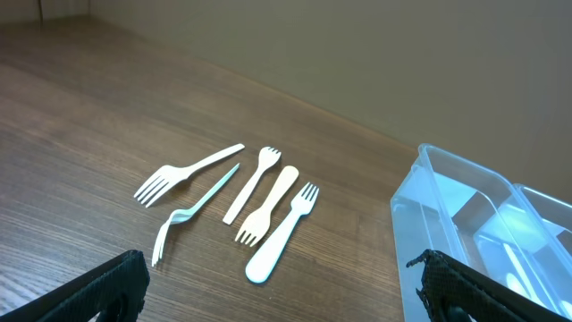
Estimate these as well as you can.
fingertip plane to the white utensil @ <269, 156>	30.0 cm
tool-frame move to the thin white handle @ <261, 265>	left 2.4 cm, down 13.8 cm, forward 13.4 cm
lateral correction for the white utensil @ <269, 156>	left
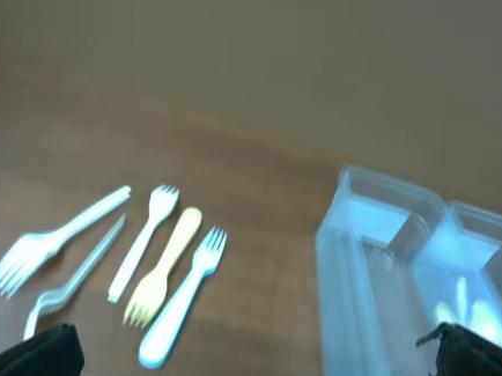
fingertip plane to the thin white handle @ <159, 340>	15.9 cm
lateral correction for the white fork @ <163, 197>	left
